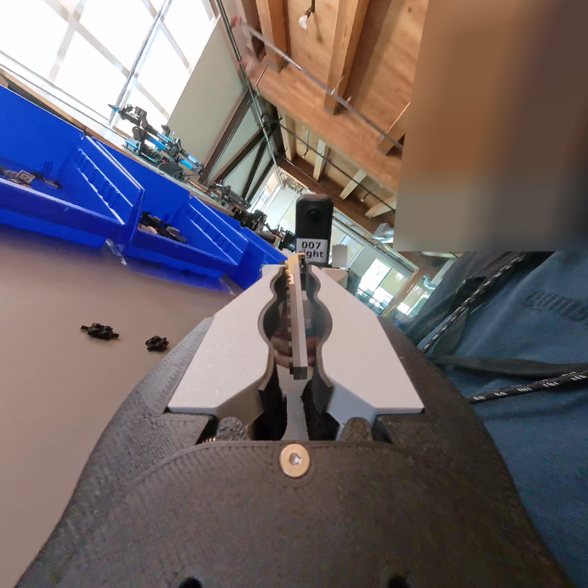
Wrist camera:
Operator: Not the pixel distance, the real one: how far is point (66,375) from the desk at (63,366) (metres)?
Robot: 0.009 metres
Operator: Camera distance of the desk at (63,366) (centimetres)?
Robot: 17.8 centimetres
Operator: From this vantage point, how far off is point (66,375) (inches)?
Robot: 6.8 inches
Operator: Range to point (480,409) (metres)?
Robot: 0.164 metres
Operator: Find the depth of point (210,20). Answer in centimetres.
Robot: 337.5 centimetres
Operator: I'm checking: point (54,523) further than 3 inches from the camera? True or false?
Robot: true
